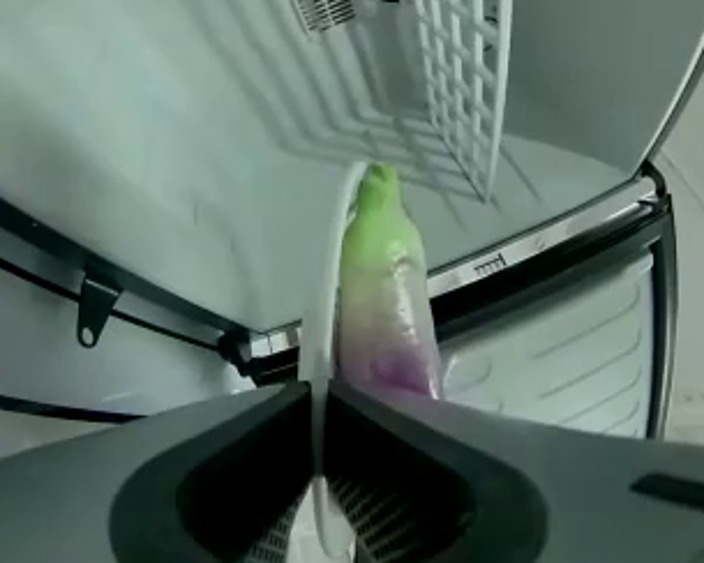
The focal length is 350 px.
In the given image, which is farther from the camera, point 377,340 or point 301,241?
point 301,241

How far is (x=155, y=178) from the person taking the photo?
0.228m

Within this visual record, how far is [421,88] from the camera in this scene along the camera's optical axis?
379 mm

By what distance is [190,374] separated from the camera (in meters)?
0.294

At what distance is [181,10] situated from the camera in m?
0.216

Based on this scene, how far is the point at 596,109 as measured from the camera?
11.38 inches

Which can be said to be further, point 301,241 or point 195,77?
point 301,241

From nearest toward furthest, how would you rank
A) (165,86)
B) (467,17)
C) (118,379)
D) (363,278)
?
(363,278) → (467,17) → (118,379) → (165,86)

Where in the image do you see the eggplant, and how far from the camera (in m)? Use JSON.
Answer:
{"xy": [382, 298], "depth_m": 0.116}

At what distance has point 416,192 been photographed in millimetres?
354

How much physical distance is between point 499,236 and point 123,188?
318 mm

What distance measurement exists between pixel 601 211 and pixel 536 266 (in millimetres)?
91

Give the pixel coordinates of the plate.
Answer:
(321, 317)

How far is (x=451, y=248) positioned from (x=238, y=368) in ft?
0.799

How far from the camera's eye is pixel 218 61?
10.76 inches

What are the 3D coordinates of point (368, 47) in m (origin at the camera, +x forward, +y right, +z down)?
(0.313, 0.022, -0.243)

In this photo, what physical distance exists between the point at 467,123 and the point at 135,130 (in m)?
0.277

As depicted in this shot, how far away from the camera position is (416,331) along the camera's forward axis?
0.118m

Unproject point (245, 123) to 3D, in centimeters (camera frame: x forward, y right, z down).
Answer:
(35.2, -11.9, -17.7)
